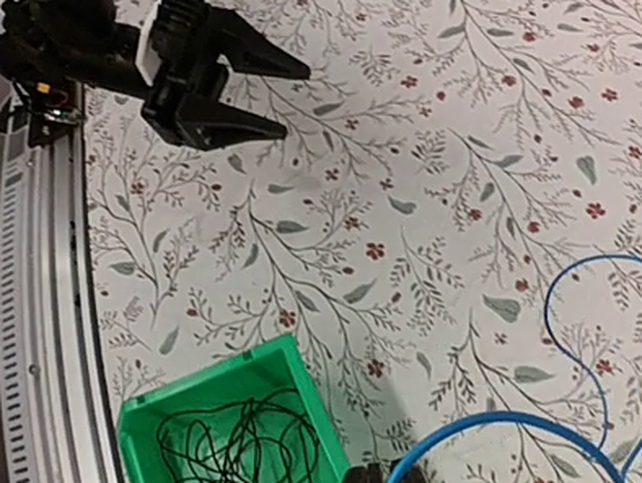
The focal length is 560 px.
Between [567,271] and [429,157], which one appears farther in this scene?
[429,157]

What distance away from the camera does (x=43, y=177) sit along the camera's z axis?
0.624m

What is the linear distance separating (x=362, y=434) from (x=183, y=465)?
0.496 ft

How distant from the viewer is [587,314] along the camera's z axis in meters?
0.413

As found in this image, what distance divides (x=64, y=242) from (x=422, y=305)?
1.273ft

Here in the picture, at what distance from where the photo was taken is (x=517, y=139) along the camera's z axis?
501 mm

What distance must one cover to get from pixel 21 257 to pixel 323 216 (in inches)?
13.87

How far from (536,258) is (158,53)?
0.338 m

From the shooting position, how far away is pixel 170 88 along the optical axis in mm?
382

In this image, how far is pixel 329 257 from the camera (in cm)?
49.1

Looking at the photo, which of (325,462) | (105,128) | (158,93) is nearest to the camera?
(158,93)

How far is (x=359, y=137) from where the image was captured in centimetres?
54.3

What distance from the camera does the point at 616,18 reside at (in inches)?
21.44

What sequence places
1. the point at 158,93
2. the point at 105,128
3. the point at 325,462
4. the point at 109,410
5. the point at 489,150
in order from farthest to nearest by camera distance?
1. the point at 105,128
2. the point at 489,150
3. the point at 109,410
4. the point at 325,462
5. the point at 158,93

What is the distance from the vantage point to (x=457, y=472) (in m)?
0.384

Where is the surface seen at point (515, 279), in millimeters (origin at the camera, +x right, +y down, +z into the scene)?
(161, 33, 441)

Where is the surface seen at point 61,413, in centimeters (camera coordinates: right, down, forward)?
(-24.9, 16.5, 47.6)

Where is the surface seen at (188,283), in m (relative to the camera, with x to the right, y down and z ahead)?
(-0.124, 0.039, 0.511)

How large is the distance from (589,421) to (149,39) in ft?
1.354

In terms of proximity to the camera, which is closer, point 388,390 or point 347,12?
point 388,390

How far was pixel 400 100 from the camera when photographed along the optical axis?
555mm

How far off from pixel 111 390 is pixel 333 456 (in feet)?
0.799

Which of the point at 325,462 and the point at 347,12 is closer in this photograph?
the point at 325,462
